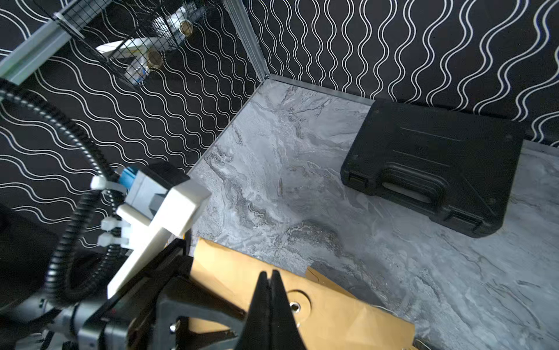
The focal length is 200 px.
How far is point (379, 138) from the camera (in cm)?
39.0
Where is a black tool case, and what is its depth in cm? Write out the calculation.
Pixel: (435, 159)
Edges: (418, 211), (443, 109)
Size in pixels = √((443 - 418)² + (211 - 109)²) = 105 px
Real size ≈ 18.9 cm
Distance = focal length × real size / size in pixels = 200 × 18.9 / 105 = 36.0 cm
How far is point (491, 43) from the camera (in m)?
0.32
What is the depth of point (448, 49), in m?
0.36
